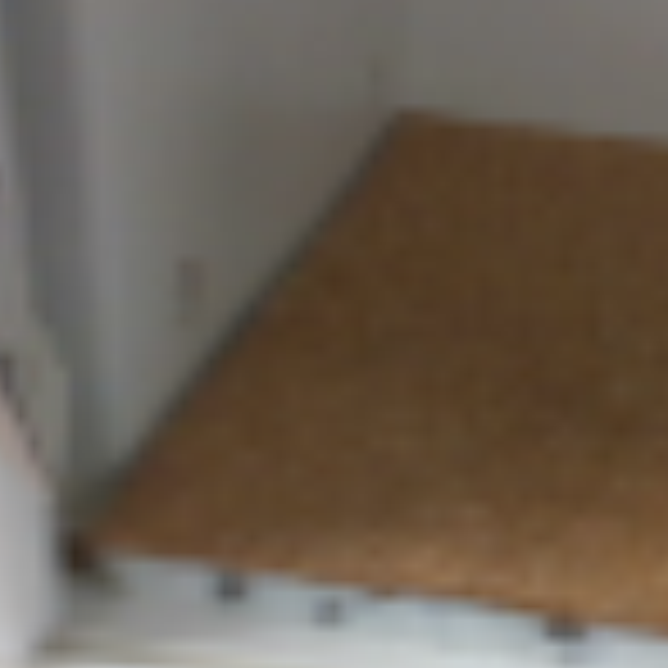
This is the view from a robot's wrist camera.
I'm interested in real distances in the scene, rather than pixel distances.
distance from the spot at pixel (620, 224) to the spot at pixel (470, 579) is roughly 19.3 centimetres
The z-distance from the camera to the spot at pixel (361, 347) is 33.5 centimetres.
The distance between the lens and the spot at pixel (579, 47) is 51.1 centimetres.
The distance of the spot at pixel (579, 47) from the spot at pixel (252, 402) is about 25.6 centimetres.
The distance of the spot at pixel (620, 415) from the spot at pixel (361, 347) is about 6.4 centimetres.
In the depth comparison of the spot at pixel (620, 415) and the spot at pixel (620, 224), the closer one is the spot at pixel (620, 415).
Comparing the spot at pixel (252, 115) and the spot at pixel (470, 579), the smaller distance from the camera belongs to the spot at pixel (470, 579).
